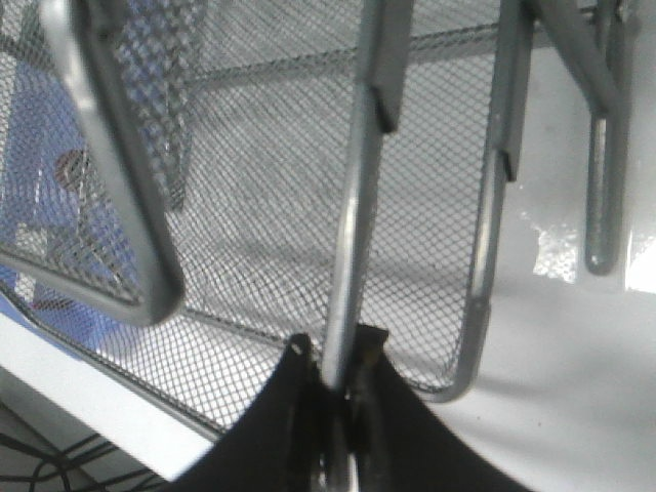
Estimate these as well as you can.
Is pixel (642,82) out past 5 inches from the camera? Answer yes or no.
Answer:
yes
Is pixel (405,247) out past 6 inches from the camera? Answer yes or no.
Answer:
yes
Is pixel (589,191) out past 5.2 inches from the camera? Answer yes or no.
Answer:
yes
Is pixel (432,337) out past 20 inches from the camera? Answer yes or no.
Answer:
no
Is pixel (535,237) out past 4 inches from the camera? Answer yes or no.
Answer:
yes
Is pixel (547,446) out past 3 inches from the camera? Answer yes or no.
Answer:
yes
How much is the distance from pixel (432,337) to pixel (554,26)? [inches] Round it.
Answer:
5 inches
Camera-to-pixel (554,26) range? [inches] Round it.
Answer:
5 inches
